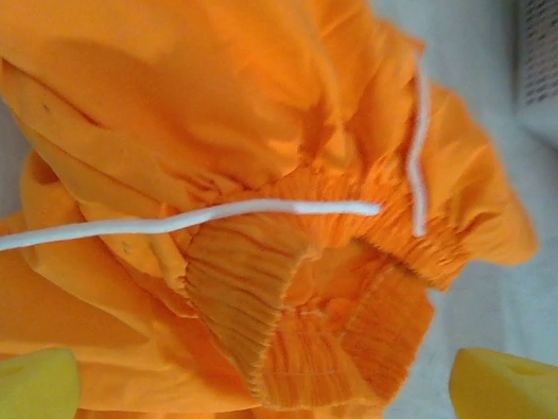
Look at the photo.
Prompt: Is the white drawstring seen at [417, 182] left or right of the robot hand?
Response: Right.

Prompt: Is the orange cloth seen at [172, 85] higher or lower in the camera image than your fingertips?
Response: Higher.

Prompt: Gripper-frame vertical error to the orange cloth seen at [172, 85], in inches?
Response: 1.9 in up.

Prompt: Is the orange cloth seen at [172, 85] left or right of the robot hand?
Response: Left.

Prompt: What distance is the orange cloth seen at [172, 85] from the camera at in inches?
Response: About 6.0 in.

